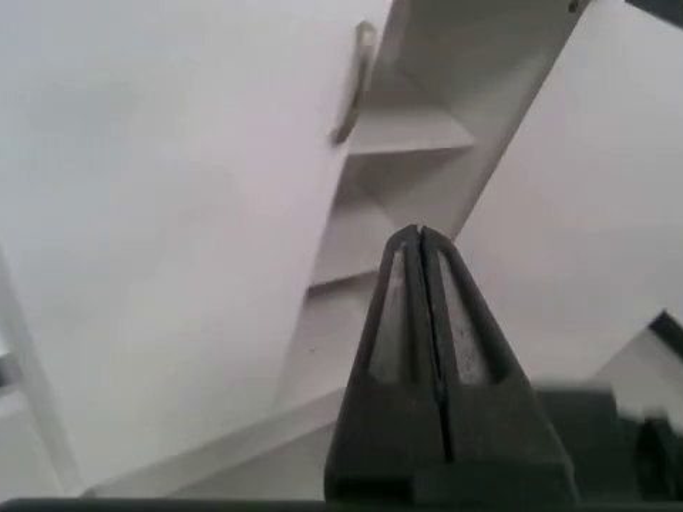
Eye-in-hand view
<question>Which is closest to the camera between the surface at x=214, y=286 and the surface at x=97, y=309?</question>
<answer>The surface at x=97, y=309.</answer>
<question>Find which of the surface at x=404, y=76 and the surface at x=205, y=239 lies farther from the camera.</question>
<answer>The surface at x=404, y=76.</answer>
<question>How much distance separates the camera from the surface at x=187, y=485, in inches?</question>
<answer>Around 25.2 inches.</answer>
